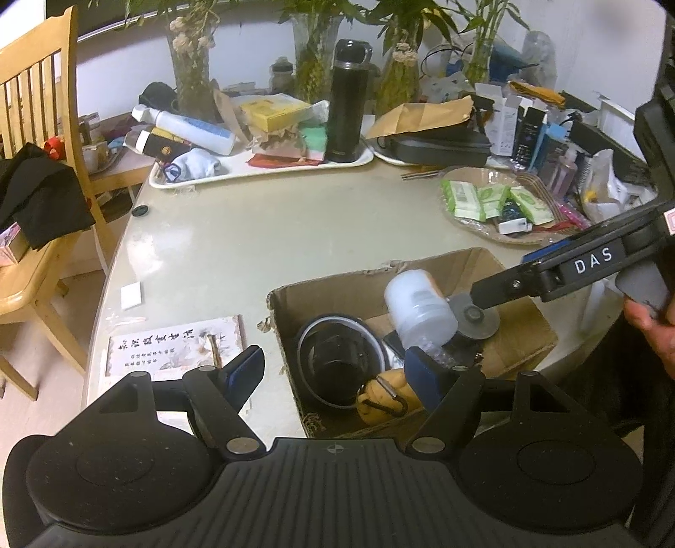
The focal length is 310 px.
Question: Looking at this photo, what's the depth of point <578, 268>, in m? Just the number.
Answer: 0.117

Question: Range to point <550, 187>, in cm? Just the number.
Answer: 56.9

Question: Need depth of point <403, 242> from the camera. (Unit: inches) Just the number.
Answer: 16.8

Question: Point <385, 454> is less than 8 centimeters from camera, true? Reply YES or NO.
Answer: YES

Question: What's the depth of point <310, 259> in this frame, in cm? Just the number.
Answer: 39.0

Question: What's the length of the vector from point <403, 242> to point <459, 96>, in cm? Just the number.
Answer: 49.9

